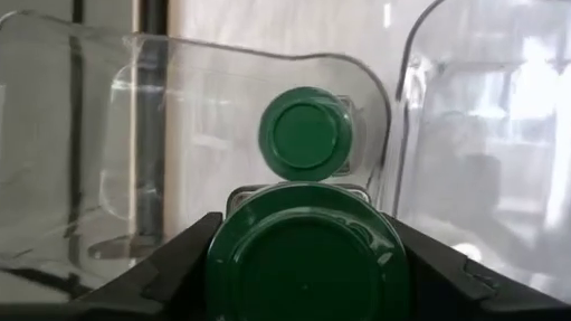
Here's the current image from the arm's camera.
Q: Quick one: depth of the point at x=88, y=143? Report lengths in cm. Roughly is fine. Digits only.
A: 37
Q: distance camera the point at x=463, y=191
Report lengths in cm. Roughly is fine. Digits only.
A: 25
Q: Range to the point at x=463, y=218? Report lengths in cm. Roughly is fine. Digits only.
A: 25
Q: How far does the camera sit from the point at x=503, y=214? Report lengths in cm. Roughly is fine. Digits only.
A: 25
